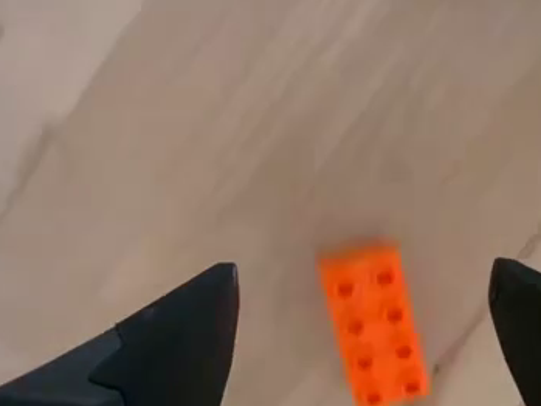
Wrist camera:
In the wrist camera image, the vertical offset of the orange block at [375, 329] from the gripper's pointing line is 6.1 cm down.
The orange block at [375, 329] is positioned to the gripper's right.
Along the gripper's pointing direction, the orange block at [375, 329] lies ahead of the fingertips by 7.0 cm.
